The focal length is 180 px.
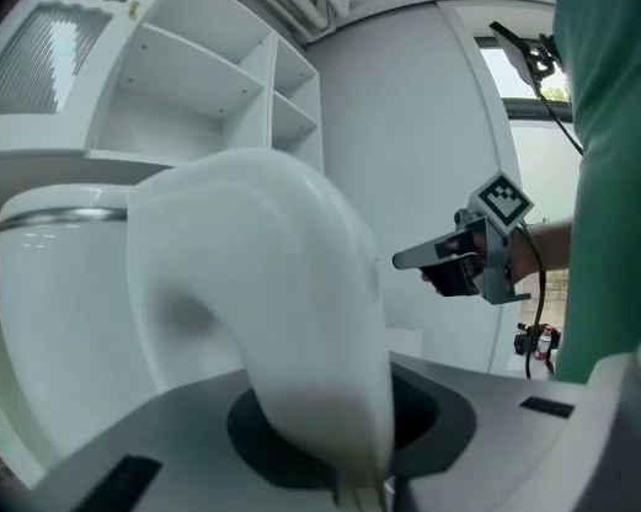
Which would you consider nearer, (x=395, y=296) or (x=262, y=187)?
(x=262, y=187)

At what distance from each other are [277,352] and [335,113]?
4.403 ft

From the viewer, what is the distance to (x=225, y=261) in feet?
0.18

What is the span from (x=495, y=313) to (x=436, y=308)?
0.31 meters

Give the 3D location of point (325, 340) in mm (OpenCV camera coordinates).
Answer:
(1, 25, 53)

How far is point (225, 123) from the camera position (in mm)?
573

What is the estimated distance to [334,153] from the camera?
1.05 meters

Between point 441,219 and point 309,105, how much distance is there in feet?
2.70

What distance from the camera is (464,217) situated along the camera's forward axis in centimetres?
21.3

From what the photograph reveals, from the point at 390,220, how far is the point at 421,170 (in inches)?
11.95

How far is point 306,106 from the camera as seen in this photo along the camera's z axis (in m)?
0.72

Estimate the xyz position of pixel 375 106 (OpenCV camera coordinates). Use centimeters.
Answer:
(29.5, -86.7, 86.6)

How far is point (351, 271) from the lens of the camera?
0.178ft

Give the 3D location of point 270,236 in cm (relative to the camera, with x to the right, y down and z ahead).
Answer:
(-1.5, -0.6, 5.4)

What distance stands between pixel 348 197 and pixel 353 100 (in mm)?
634

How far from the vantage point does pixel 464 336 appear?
0.74m

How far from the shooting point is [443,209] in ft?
2.48

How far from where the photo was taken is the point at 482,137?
599 mm

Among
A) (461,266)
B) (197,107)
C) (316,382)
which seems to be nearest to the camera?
(316,382)

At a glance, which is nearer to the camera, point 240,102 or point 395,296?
point 240,102

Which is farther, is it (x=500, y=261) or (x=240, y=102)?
(x=240, y=102)

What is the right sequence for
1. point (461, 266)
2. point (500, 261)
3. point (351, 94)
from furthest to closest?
point (351, 94) > point (461, 266) > point (500, 261)

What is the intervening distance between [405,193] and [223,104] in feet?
2.84
